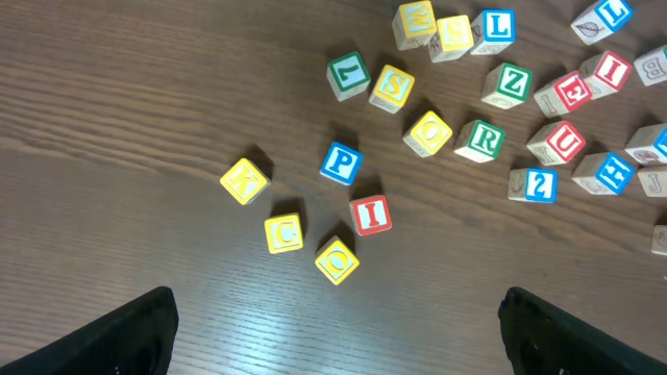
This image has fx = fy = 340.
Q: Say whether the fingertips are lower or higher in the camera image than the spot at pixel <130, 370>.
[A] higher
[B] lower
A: A
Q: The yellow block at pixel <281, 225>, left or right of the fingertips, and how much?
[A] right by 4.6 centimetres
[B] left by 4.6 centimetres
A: B
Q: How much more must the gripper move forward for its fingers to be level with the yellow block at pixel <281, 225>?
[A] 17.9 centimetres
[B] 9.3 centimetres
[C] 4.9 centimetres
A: A
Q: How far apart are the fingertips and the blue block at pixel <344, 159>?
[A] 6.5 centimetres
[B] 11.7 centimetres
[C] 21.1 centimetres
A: C
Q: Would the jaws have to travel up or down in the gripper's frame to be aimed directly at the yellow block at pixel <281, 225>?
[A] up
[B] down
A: B
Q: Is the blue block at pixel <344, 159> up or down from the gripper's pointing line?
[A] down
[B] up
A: A
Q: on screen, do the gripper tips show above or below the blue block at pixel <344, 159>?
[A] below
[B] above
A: A
